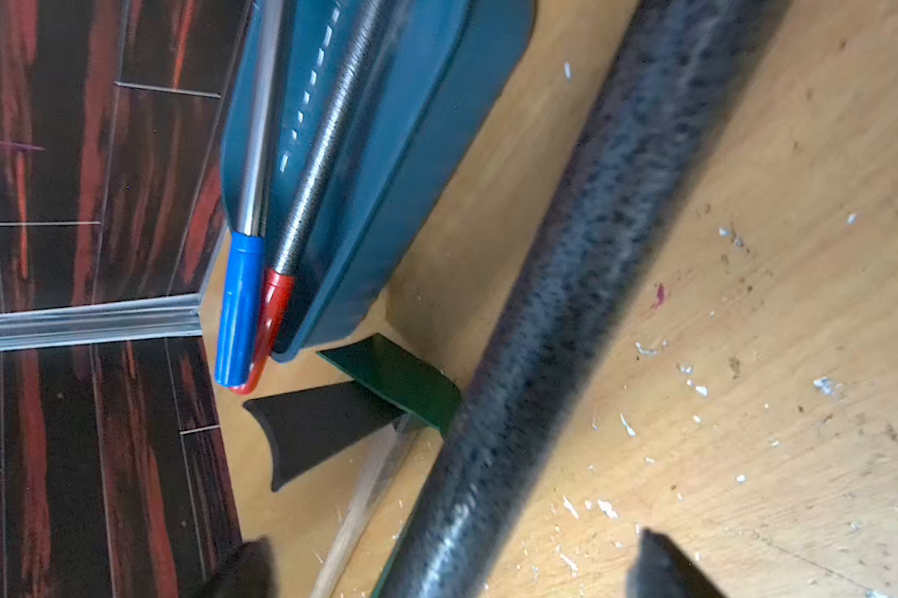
[request] How far in the gripper's pointing direction does the blue grip at 247,248 lie beyond the fingertips? Measure in m. Digits only.
[reply] 0.281
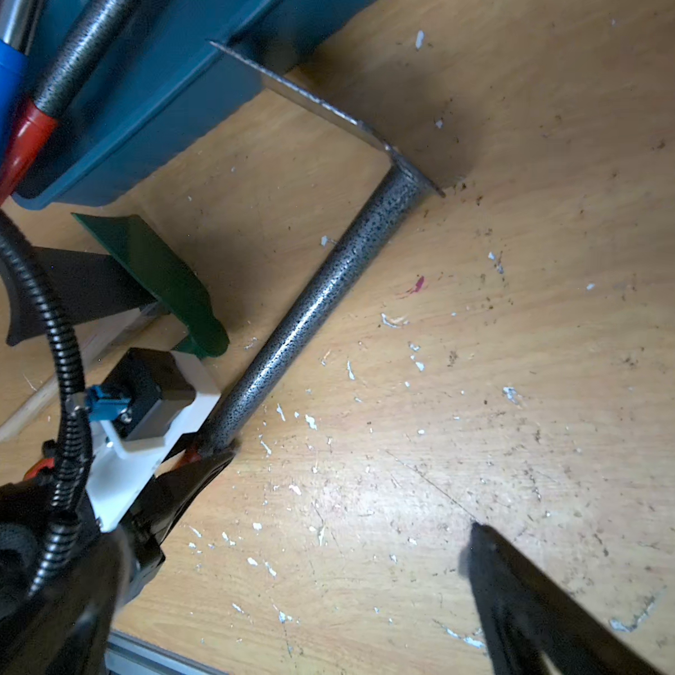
[request] How far in the gripper's pointing direction does the red grip at 36,125 lie beyond the fingertips? Measure in m. Digits only.
[reply] 0.238
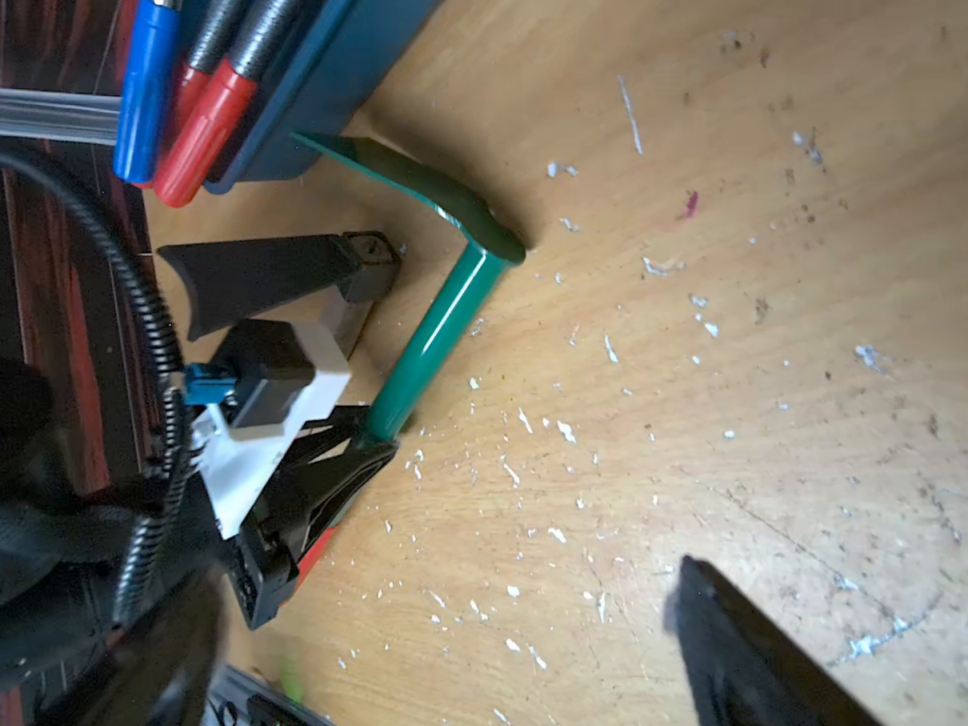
[request] How far in the gripper's pointing direction does the handle at 155,27 lie beyond the fingertips? Measure in m. Digits only.
[reply] 0.292
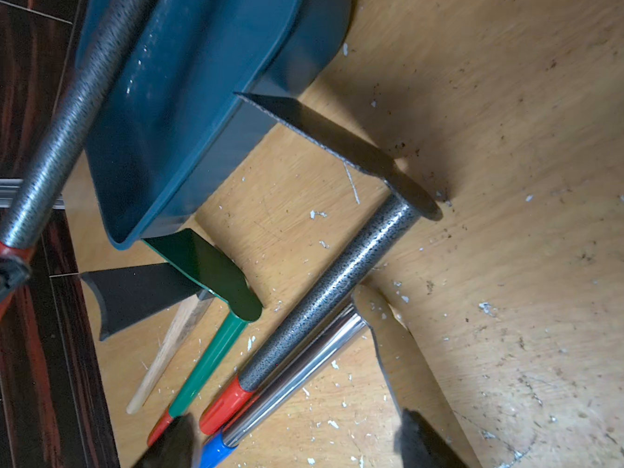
[request] How far in the gripper's pointing direction does the green handle at 228,333 lie beyond the fingertips? Measure in m. Digits only.
[reply] 0.182
